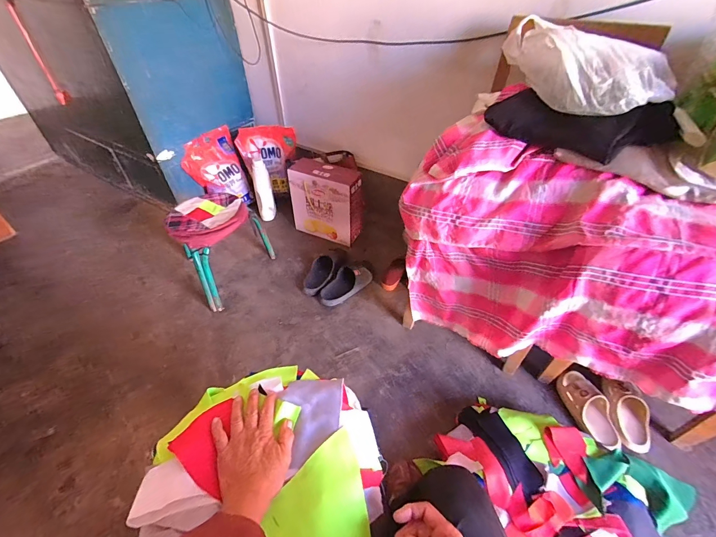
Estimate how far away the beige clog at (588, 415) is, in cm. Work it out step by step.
Opposite edges: (565, 372), (617, 448)
Physical span ≈ 26.5 cm
Span in pixels = √((617 − 565)² + (448 − 372)²) = 92 px
Focal length ≈ 330 px
Depth = focal length × physical span ÷ span in pixels = 330 × 26.5 ÷ 92 = 95.1 cm
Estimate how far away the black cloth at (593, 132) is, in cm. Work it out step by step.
Opposite edges: (484, 118), (680, 137)
Physical span ≈ 41.8 cm
Span in pixels = √((680 − 484)² + (137 − 118)²) = 197 px
Depth = focal length × physical span ÷ span in pixels = 330 × 41.8 ÷ 197 = 70.0 cm
